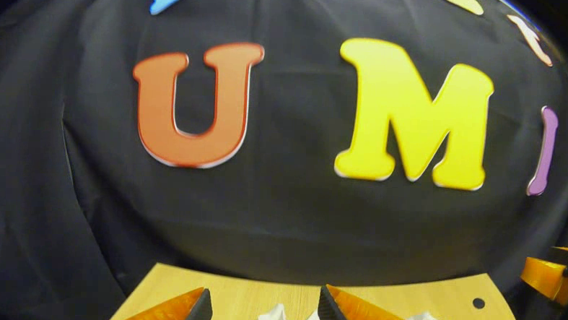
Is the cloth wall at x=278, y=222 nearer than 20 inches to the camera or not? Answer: Yes.
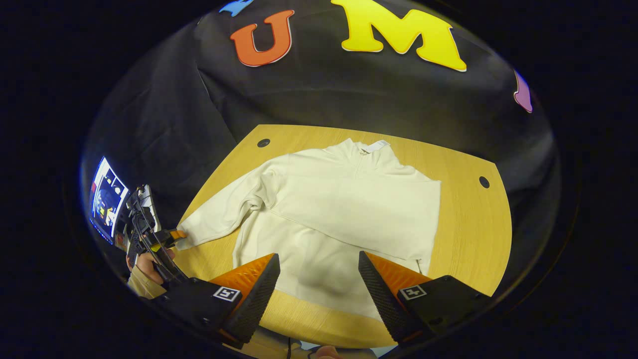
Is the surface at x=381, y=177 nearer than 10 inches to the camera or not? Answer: No.
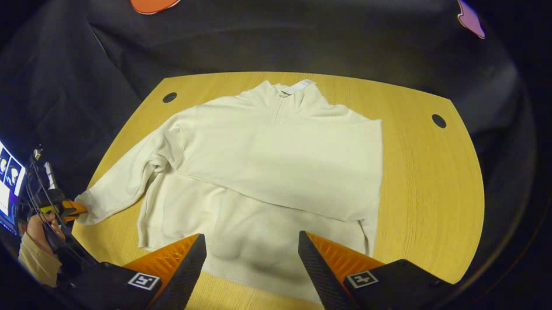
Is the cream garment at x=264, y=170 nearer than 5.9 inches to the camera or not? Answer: No.
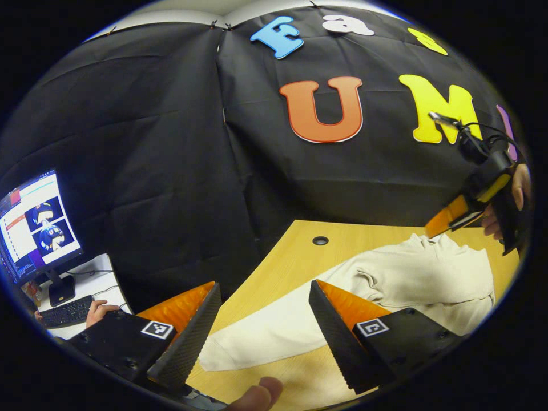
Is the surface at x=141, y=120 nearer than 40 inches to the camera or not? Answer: Yes.
